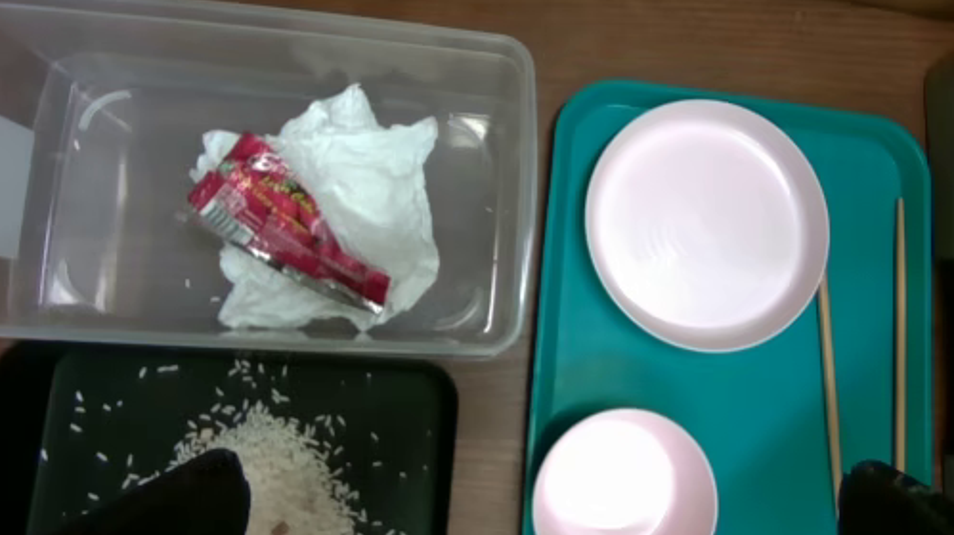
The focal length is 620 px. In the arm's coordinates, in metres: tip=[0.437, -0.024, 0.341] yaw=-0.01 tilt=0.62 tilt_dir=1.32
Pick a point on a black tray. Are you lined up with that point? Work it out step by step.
Black tray: at (394, 396)
Where the gripper would land if it went straight down: (458, 384)
Gap right in the picture ≈ -0.043 m
Gap up in the picture ≈ -0.008 m
Picture right, in the arm's axes = (cos(yaw), sin(yaw)) = (cos(-0.01), sin(-0.01)) = (1.000, -0.010)
Picture up, in the arm's axes = (-sin(yaw), cos(yaw)) = (0.010, 1.000)
Move = gap right × picture right + gap up × picture up = -0.043 × (1.000, -0.010) + (-0.008) × (0.010, 1.000) = (-0.043, -0.008) m
New position = tip + move = (0.437, -0.024) + (-0.043, -0.008) = (0.394, -0.032) m
Distance to move = √((-0.043)² + (-0.008)²) = 0.044 m
Lined up (within 0.02 m)? 0.044 ≥ 0.02, so no
